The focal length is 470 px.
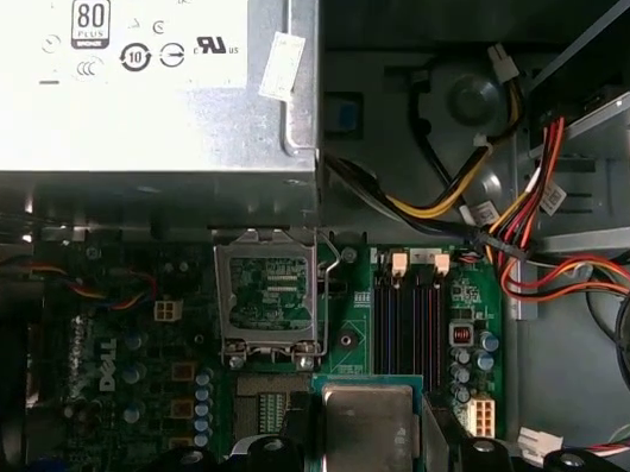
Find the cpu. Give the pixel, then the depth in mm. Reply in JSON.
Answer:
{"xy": [366, 432], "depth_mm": 153}

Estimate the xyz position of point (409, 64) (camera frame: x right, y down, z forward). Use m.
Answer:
(0.053, -0.095, 0.258)

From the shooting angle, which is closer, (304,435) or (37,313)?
(304,435)

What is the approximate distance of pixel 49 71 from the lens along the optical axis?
10.7cm

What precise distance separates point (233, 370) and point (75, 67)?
0.560ft

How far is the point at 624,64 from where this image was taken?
165 mm

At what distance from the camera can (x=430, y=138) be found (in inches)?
10.09

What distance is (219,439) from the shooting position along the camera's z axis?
0.238 metres

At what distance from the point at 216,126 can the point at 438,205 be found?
124mm

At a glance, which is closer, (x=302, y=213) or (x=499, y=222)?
(x=302, y=213)

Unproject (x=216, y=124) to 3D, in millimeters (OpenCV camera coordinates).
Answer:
(-22, -25, 105)

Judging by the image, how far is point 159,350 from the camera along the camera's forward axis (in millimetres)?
242

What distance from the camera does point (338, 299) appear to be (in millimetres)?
242

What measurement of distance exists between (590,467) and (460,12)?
0.620ft

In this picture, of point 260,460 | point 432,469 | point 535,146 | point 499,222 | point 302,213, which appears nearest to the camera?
point 260,460

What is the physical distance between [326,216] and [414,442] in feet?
0.432

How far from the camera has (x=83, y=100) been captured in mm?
106

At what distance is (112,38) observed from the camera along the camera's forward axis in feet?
0.350
